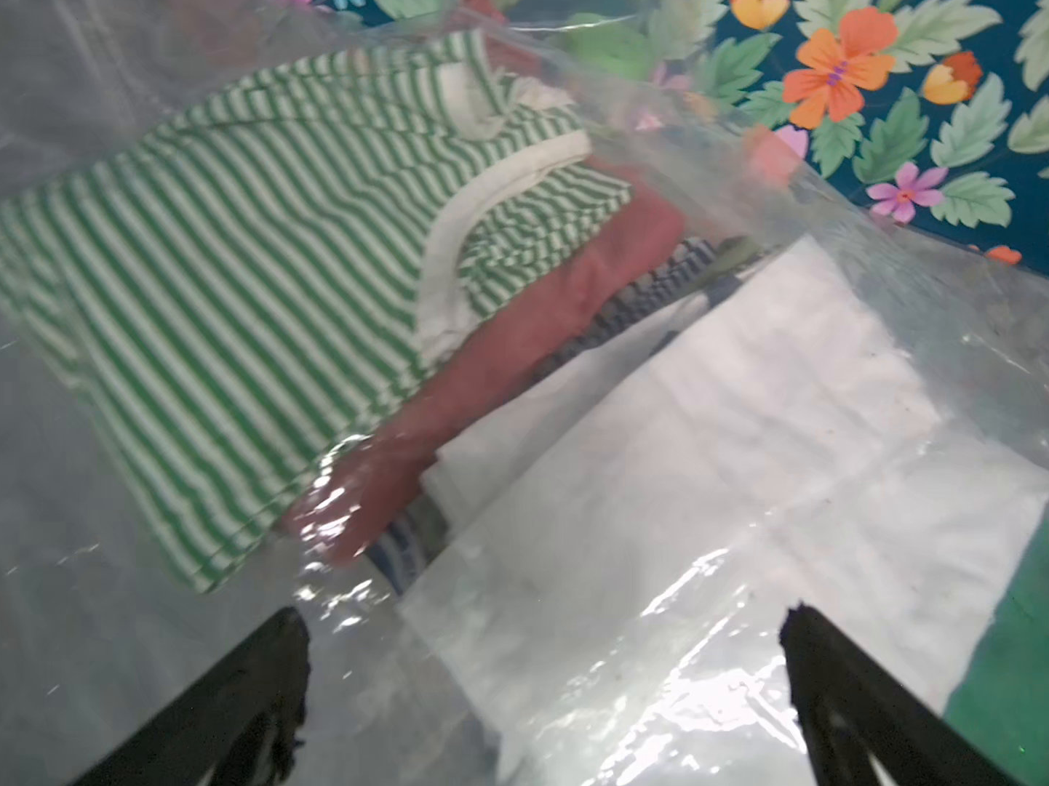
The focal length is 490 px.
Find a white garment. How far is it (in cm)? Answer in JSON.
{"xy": [770, 475], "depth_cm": 19.5}
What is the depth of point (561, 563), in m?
0.176
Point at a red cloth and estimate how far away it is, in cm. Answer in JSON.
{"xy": [551, 311], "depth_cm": 22.9}
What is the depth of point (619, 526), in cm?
18.1
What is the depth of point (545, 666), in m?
0.169
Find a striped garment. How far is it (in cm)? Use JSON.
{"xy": [246, 278], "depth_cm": 20.4}
